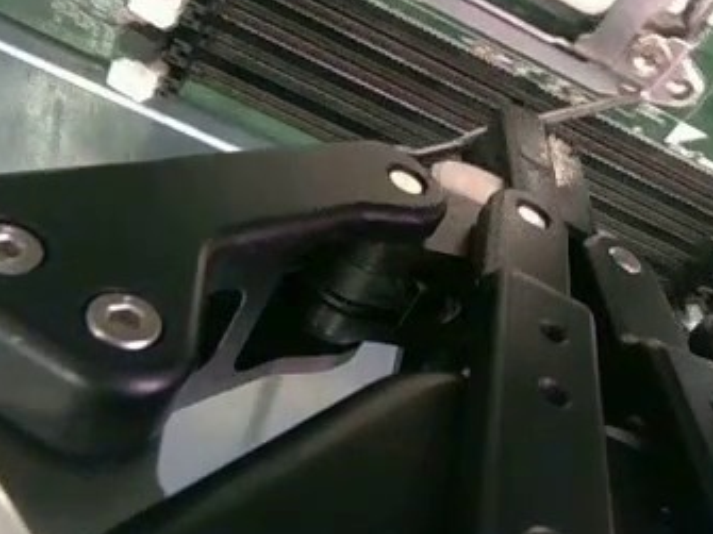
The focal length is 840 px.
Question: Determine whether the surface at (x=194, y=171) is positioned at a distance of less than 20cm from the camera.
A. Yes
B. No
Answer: A.

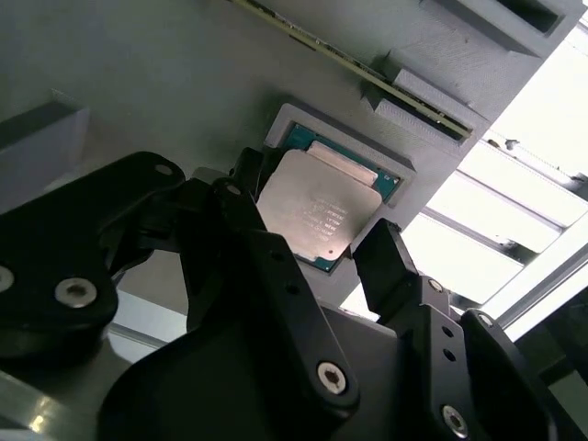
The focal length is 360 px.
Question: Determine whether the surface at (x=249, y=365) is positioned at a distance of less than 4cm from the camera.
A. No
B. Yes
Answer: A.

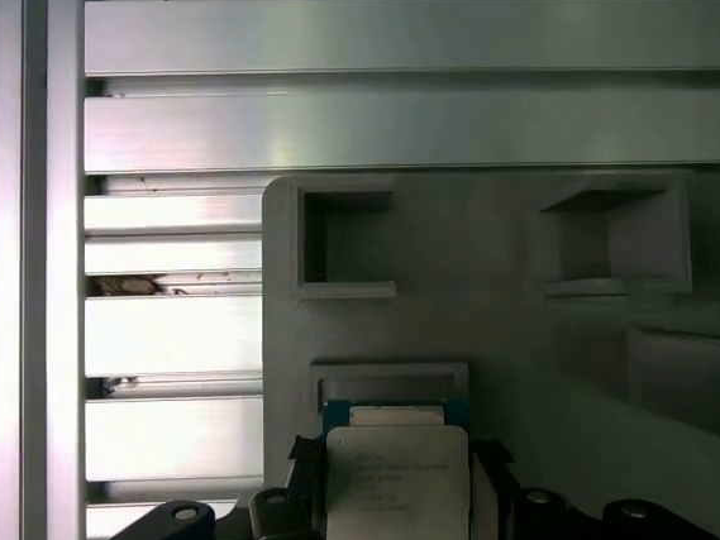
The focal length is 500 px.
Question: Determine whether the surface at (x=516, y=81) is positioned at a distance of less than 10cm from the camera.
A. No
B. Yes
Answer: A.

